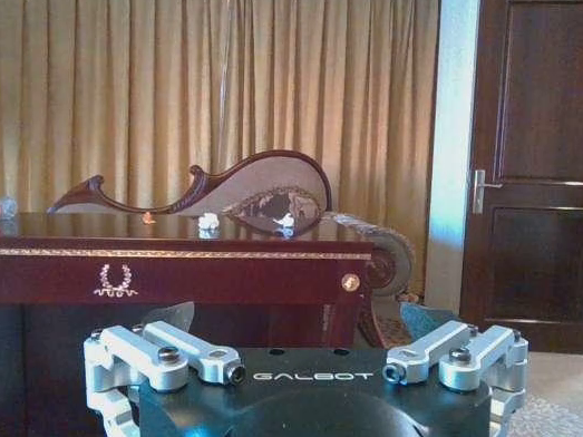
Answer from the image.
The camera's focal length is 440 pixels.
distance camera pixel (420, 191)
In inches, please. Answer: 128.8
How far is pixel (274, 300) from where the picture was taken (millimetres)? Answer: 1007
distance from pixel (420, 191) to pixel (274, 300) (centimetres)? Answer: 250.7
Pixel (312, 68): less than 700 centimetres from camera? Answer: Yes
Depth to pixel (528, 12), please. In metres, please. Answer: 2.253
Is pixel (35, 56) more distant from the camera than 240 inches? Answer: No
